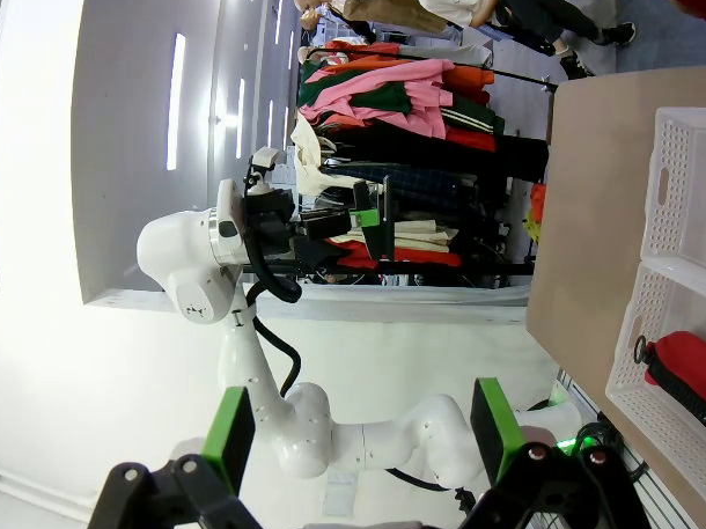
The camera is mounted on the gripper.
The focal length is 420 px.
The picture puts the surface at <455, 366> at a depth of 5.1 ft.
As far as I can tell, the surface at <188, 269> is 1.9 ft from the camera.
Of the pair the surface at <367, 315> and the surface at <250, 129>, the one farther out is the surface at <250, 129>.
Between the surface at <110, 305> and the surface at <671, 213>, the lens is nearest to the surface at <671, 213>.
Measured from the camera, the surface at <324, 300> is 5.5 ft away.
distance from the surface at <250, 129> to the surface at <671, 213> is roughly 16.3 ft
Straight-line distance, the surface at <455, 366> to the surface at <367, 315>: 1.3 ft.
